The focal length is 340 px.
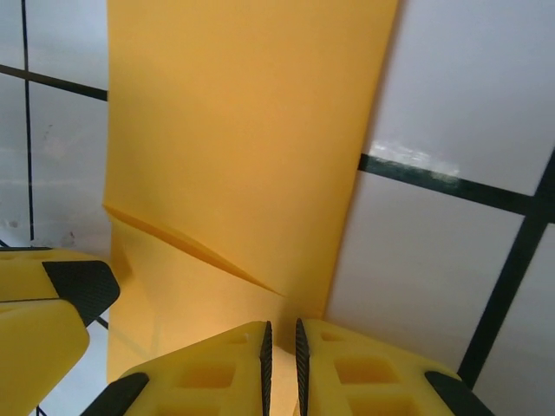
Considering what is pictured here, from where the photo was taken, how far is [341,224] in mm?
87

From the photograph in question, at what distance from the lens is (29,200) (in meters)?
0.175

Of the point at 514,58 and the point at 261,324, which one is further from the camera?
the point at 261,324

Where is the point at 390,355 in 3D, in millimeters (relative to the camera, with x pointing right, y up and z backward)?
(23, -29, -69)

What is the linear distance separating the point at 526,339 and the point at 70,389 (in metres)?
0.216

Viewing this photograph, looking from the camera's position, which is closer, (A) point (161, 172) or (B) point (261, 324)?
(B) point (261, 324)

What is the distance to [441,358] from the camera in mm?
79

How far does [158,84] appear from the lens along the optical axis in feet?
0.368

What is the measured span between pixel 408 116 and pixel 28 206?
0.190 meters

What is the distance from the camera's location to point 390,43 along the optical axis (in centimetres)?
7.4

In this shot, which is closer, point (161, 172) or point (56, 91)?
point (161, 172)

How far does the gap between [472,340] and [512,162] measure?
39mm

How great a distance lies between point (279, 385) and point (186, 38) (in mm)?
110

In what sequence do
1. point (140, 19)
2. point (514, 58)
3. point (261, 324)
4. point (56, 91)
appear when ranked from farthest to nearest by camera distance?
point (56, 91), point (140, 19), point (261, 324), point (514, 58)

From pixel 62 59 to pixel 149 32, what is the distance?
0.180 feet

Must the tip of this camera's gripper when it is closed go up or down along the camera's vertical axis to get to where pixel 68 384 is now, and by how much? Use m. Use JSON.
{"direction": "down", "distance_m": 0.062}

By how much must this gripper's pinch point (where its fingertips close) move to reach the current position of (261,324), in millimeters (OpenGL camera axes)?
(-6, 6, 7)

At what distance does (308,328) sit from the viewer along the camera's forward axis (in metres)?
0.083

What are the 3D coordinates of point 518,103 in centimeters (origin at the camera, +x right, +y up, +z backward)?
(4.5, 2.0, -6.4)

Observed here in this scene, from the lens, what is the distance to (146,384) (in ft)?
0.198

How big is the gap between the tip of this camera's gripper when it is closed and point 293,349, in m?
0.010

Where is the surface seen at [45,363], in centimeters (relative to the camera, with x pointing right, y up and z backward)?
(-5.5, -3.6, -8.0)

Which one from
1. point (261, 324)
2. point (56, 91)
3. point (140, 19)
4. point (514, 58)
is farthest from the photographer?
point (56, 91)

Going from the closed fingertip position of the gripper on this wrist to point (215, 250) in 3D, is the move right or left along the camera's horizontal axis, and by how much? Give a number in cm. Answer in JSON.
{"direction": "left", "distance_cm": 2.2}

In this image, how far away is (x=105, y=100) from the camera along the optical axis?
0.422 feet

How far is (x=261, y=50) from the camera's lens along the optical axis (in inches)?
3.54

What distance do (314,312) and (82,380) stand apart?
6.02 inches
